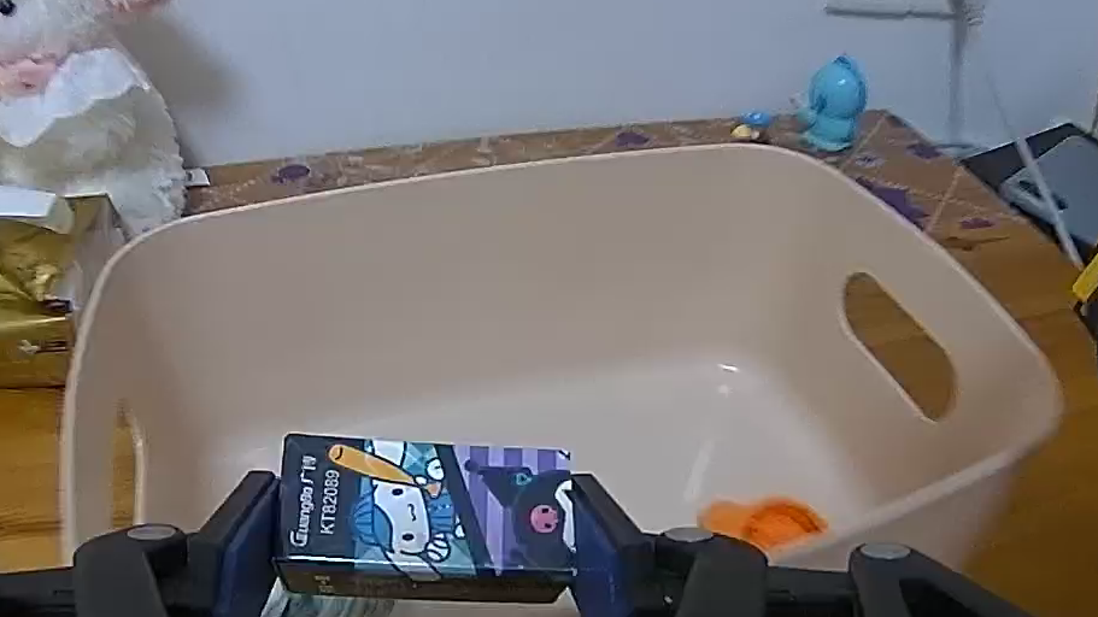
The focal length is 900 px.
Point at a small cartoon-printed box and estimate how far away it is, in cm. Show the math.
Position in the image: (377, 516)
Edge pixels: (423, 598), (430, 441)
Size in pixels = sqrt((430 - 423)**2 + (598 - 441)**2) = 157 px
Real size ~ 2.4 cm
Distance from the camera = focal length * real size / size in pixels = 900 * 2.4 / 157 = 13.8 cm
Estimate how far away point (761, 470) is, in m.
0.357
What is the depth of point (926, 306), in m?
0.294
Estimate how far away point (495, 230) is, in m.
0.361
